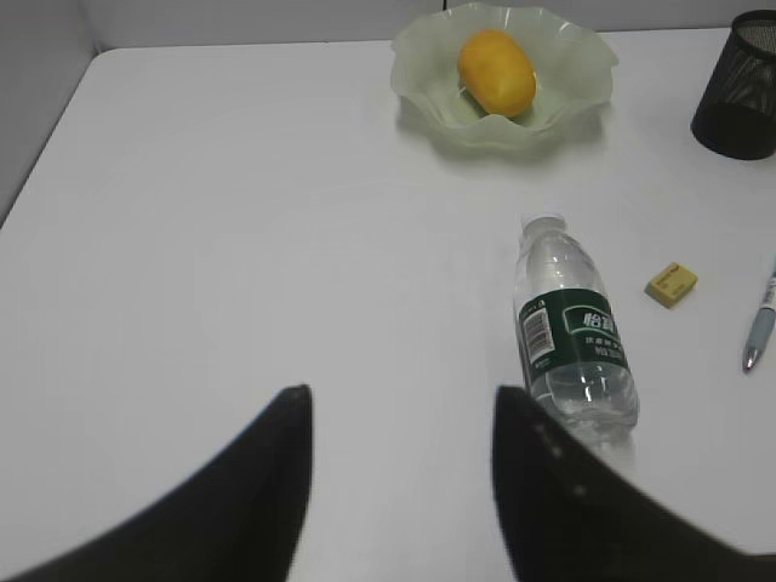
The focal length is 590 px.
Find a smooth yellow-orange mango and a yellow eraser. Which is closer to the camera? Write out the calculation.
Smooth yellow-orange mango: at (497, 73), depth ~ 55.4 cm
Yellow eraser: at (674, 281), depth ~ 43.9 cm
Depths: 43.9 < 55.4
Closer: yellow eraser
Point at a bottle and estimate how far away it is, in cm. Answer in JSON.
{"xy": [577, 376], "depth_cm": 34.3}
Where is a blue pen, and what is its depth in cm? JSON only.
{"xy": [760, 330], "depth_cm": 41.3}
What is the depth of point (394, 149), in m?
0.56
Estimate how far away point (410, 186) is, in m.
0.53
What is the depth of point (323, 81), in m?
0.64
